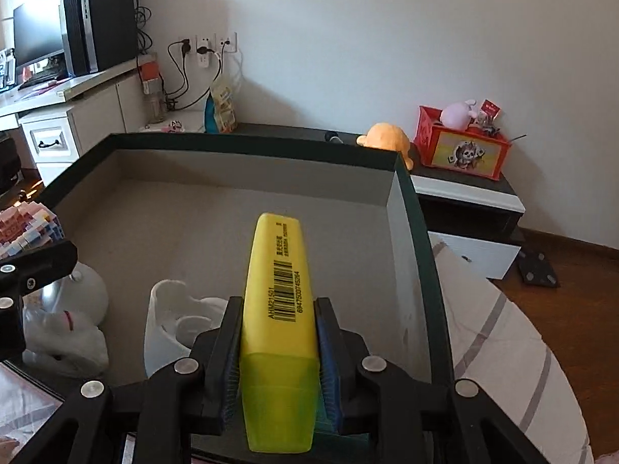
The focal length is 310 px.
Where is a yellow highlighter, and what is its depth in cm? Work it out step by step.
Position in the image: (278, 336)
Edge pixels: (241, 334), (315, 332)
Size in pixels = sqrt((315 - 241)^2 + (334 - 332)^2) = 74 px
True size ≈ 2.4 cm
Distance from the camera = focal length * true size / size in pixels = 310 * 2.4 / 74 = 10.1 cm
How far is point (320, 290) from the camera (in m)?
0.200
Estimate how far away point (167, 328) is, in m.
0.128
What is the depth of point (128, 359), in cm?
15.5
